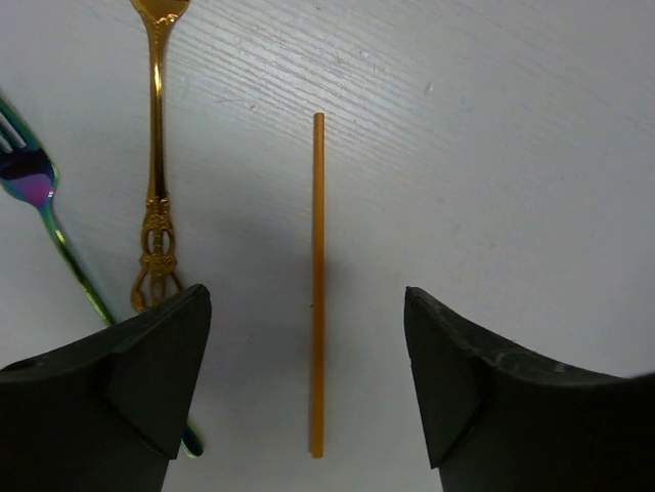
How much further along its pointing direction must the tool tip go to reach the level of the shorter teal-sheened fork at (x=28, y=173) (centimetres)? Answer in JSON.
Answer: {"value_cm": 5.0}
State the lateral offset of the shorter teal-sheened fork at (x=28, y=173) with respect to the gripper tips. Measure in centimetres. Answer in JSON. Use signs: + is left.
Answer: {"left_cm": 11.9}
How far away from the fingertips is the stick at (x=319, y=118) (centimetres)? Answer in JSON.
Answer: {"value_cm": 8.5}
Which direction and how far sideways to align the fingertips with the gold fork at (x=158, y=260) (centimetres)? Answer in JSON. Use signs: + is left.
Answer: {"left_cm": 7.1}
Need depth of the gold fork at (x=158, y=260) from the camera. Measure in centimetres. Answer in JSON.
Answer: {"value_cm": 18.9}
